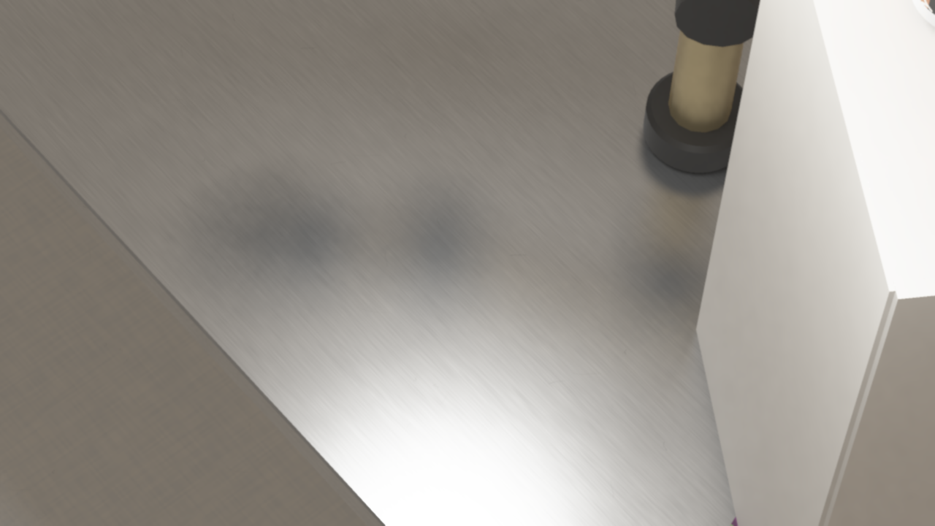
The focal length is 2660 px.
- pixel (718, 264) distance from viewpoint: 1.96 meters.
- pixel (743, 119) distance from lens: 1.82 meters.
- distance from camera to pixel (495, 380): 2.04 meters.
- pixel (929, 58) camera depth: 1.57 meters.
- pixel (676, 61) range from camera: 2.10 meters.
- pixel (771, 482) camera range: 1.85 meters.
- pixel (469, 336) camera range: 2.06 meters.
